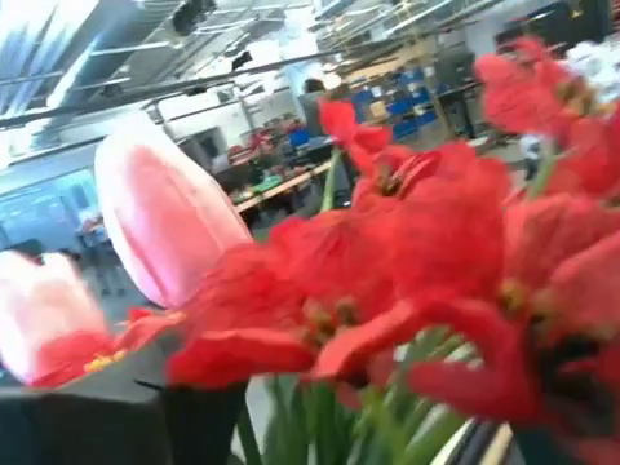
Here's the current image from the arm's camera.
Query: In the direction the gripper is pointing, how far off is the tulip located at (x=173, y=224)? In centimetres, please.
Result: 1.8 cm
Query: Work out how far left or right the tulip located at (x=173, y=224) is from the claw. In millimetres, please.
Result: left by 56 mm
